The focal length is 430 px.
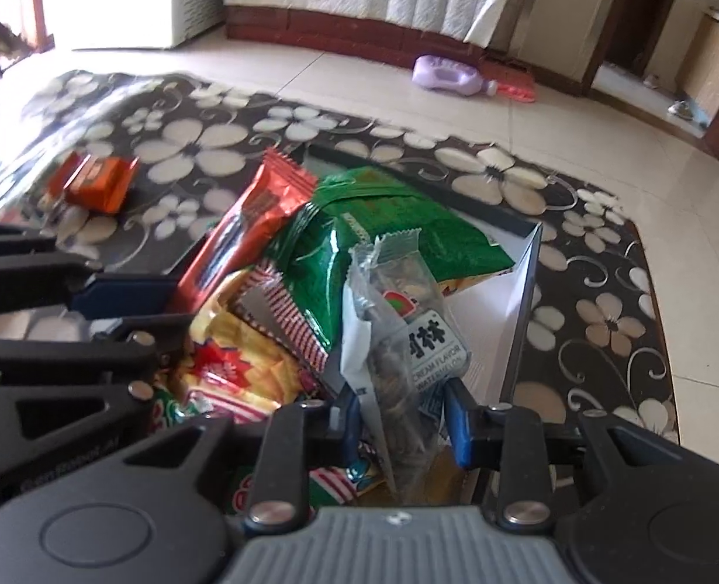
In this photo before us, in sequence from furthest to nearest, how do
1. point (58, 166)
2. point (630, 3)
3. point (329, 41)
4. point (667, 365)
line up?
point (630, 3), point (329, 41), point (58, 166), point (667, 365)

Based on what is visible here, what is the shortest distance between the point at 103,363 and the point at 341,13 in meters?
1.788

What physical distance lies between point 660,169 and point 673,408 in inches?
68.61

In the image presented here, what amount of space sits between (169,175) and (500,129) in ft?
4.385

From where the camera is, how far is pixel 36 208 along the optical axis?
26.7cm

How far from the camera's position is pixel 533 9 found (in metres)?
1.542

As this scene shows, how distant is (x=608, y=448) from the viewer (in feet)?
0.225

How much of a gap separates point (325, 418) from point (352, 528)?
0.046 metres

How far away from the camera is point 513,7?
5.018 feet

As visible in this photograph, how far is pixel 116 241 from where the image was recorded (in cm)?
26.7

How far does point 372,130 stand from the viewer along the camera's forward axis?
391mm

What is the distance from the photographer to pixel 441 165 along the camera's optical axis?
0.363m

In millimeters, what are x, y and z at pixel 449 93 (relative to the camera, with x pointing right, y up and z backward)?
(328, 751, -1499)

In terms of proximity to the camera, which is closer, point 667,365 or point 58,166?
point 667,365

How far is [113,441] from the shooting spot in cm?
9.2

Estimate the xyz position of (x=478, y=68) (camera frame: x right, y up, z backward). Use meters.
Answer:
(0.459, 0.892, -1.521)

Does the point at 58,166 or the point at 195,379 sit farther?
the point at 58,166

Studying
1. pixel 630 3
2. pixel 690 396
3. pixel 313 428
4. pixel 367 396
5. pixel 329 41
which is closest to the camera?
pixel 313 428

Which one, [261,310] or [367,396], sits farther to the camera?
[261,310]

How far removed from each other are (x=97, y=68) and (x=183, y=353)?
1970 mm

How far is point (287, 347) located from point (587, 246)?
0.275 meters

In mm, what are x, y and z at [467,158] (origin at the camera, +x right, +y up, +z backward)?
(98, 124, -379)

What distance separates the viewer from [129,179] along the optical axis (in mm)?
291
